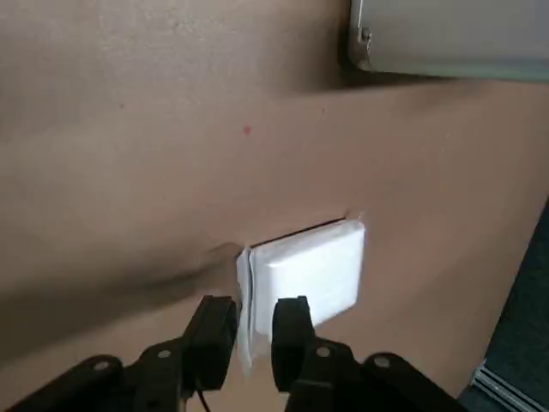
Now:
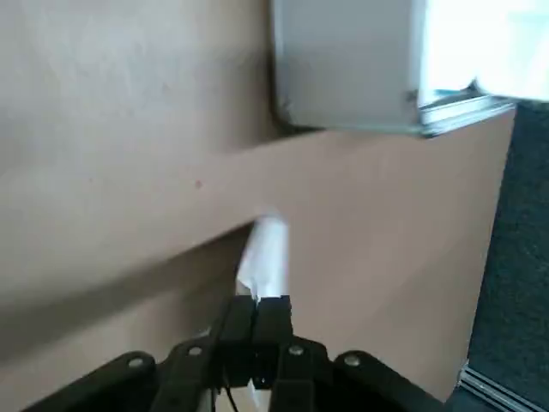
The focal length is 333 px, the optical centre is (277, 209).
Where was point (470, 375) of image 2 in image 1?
[485, 375]
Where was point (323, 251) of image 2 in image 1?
[371, 229]
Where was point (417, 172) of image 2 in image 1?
[479, 152]
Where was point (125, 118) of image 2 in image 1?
[169, 28]
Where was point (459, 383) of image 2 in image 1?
[472, 381]
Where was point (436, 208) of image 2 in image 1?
[489, 196]
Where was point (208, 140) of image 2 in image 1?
[265, 76]
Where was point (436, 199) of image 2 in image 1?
[491, 186]
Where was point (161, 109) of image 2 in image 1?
[215, 24]
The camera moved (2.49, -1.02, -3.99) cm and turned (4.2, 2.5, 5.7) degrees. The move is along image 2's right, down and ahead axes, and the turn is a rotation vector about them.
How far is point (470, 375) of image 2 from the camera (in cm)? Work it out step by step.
Same point in image 1: (485, 375)
Lens distortion: small
Without the rotation = (485, 375) rotated by (-4.2, -2.5, -5.7) degrees = (489, 380)
Disparity in x = 489 − 470 = 19 px
Pixels from centre = 489 − 277 = 212 px
Depth = (focal length × move right − pixels from centre × move ahead) ÷ disparity = (333 × 2.49 − 212 × (-3.99)) ÷ 19 = (829.17 − (-845.88)) ÷ 19 = 1675.05 ÷ 19 = 88.2 cm
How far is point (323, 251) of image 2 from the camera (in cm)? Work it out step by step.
Same point in image 1: (371, 229)
Lens distortion: small
Without the rotation = (371, 229) rotated by (-4.2, -2.5, -5.7) degrees = (359, 245)
Disparity in x = 359 − 323 = 36 px
Pixels from centre = 359 − 277 = 82 px
Depth = (focal length × move right − pixels from centre × move ahead) ÷ disparity = (333 × 2.49 − 82 × (-3.99)) ÷ 36 = (829.17 − (-327.18)) ÷ 36 = 1156.35 ÷ 36 = 32.1 cm
